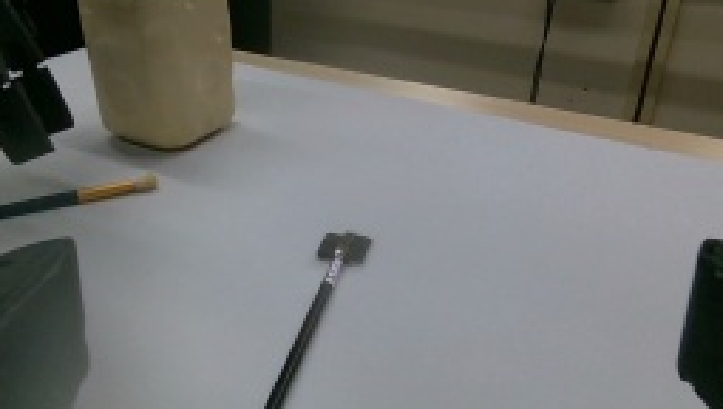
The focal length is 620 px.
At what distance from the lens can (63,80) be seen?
1.913 feet

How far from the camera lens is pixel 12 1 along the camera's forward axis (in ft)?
1.152

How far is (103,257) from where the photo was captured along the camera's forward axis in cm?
31.9

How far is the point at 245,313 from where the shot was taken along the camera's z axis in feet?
0.922

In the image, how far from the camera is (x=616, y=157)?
0.432m

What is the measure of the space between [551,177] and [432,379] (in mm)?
204

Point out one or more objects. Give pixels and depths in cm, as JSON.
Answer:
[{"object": "black brush", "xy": [299, 353], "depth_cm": 25.4}, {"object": "cream cup", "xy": [157, 55], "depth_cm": 39.7}]

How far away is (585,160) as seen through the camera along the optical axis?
42.9 centimetres

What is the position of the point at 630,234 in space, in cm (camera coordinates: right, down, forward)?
(14.7, 1.7, 34.6)

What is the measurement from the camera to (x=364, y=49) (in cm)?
175.9

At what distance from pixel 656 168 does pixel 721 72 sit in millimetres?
1166

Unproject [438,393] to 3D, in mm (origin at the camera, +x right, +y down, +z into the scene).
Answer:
(30, 74, 240)

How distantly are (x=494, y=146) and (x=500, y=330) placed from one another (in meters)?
0.205

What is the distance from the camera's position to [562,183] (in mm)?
398

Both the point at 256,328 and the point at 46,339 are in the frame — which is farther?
the point at 256,328

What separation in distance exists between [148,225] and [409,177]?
166 millimetres

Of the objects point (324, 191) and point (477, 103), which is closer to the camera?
point (324, 191)

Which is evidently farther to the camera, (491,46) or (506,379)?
(491,46)
